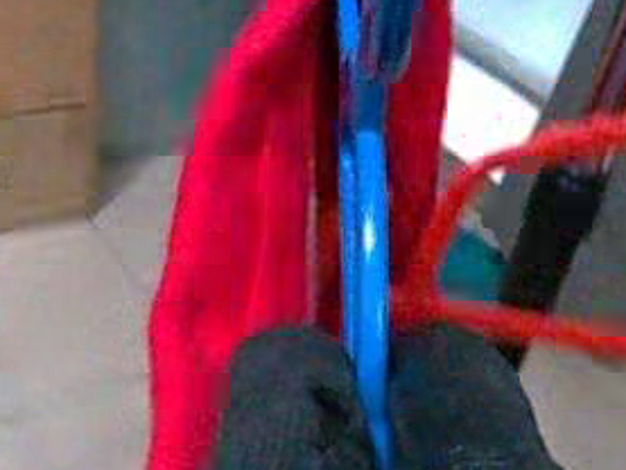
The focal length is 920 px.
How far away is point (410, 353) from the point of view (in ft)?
0.29

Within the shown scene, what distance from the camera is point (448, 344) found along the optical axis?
8.7 centimetres

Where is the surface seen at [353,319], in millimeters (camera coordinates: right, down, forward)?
(5, 10, 102)

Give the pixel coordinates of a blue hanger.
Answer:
[364, 209]

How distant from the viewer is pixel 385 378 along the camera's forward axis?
89mm

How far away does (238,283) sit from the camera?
13.5 centimetres

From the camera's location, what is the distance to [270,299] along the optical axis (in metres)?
0.13

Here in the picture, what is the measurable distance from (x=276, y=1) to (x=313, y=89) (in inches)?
0.52

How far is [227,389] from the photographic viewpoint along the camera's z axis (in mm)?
84

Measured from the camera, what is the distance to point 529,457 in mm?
70

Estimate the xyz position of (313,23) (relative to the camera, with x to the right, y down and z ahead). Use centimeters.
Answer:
(0.0, -2.9, 12.9)

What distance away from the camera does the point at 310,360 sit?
0.08 meters
